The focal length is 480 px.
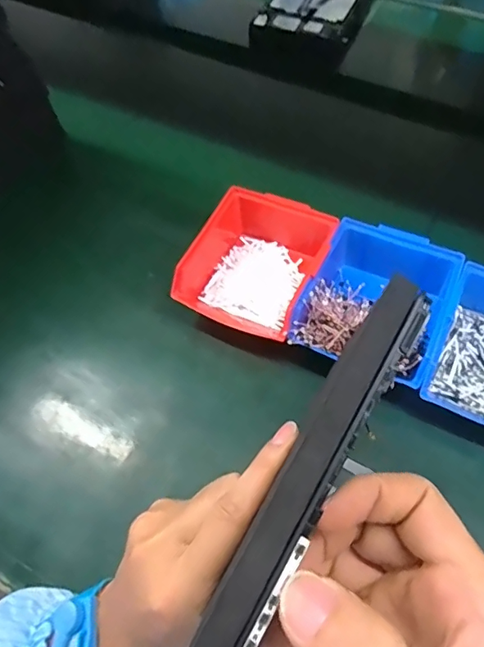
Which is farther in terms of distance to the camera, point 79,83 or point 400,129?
point 79,83

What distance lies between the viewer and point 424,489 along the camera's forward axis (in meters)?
0.174

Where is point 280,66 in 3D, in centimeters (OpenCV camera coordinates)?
(6.9, -44.0, 81.8)

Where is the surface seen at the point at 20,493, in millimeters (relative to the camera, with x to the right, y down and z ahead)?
(-176, 137, 411)

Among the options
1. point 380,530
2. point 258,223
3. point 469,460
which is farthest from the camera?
point 258,223

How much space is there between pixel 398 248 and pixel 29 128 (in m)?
0.431

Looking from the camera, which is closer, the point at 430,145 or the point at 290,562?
the point at 290,562

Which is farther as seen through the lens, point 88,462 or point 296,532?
point 88,462

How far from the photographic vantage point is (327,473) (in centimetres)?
15.3

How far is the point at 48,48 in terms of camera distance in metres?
1.006

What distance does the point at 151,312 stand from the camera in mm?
486

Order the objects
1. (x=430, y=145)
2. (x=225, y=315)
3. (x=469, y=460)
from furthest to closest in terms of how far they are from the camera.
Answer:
(x=430, y=145), (x=225, y=315), (x=469, y=460)

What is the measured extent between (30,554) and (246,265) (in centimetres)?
31.3

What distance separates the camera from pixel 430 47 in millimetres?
969

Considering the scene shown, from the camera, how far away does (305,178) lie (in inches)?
28.26

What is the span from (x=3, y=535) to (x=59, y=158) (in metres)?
0.426

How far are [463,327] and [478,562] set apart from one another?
32.2cm

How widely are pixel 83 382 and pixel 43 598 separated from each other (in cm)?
18.2

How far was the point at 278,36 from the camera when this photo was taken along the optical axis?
2.539 feet

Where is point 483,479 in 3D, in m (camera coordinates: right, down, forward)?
(0.207, 0.133, 0.393)

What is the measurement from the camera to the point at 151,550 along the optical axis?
23.0cm

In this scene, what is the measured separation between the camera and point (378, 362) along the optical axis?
0.159 meters

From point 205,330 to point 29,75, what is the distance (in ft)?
1.062
